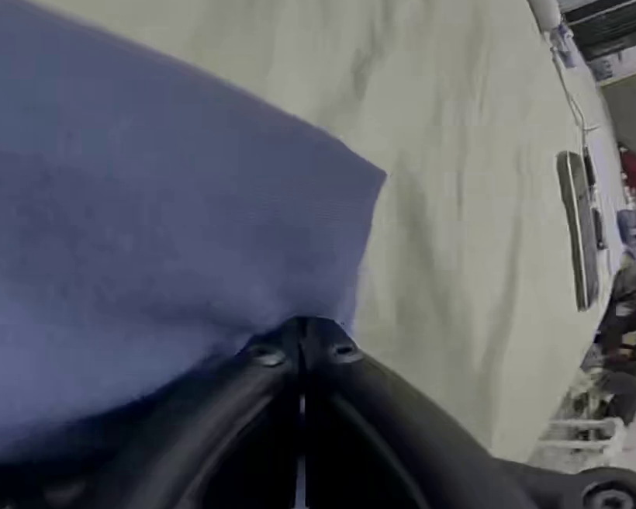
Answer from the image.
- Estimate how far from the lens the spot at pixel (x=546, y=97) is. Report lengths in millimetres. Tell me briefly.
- Roughly 404 mm from the viewpoint.
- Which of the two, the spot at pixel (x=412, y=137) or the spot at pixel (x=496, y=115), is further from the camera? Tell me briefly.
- The spot at pixel (x=496, y=115), by depth.
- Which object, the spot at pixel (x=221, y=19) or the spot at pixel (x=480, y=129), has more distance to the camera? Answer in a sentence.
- The spot at pixel (x=480, y=129) is deeper.
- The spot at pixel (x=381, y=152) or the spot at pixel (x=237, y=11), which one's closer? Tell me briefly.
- The spot at pixel (x=237, y=11), by the look of it.
